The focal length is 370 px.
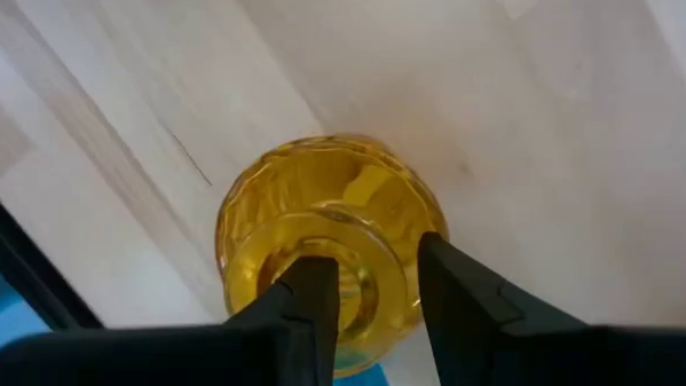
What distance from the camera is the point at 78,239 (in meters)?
0.212

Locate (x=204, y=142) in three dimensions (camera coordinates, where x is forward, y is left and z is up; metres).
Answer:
(0.185, 0.069, 0.025)

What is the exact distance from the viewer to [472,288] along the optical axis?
0.069 metres

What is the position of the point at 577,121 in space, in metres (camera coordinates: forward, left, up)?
(0.160, -0.104, 0.031)

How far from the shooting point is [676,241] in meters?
0.169

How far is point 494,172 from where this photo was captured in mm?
171

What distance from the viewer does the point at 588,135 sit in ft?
0.528

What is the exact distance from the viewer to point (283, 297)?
0.067m

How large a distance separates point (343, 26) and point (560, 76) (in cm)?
9.7

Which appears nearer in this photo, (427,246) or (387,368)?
(427,246)

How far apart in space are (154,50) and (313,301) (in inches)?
6.43

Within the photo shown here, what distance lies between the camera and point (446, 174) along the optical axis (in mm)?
174

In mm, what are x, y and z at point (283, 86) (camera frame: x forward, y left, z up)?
(172, 28, 50)

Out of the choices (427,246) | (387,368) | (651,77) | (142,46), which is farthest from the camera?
(387,368)

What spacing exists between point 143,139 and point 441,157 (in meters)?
0.149

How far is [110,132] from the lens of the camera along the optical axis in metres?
0.191

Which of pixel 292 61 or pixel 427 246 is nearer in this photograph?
pixel 427 246

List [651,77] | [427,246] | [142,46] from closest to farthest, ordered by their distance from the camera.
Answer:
1. [427,246]
2. [651,77]
3. [142,46]

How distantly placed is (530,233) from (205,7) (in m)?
0.186

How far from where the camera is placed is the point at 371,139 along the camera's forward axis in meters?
0.173

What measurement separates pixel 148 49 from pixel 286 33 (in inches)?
2.71

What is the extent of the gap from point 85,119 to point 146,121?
0.112ft

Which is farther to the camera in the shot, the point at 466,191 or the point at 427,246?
the point at 466,191
